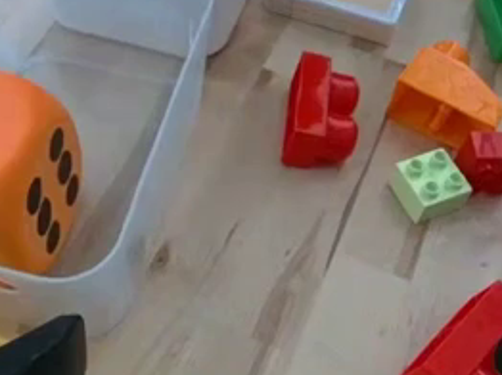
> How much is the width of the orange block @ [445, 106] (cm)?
Somewhere near 6.3 centimeters.
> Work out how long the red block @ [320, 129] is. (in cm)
Estimated 6.6 centimeters.
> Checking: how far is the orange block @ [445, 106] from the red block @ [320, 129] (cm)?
That's roughly 7.8 centimeters.
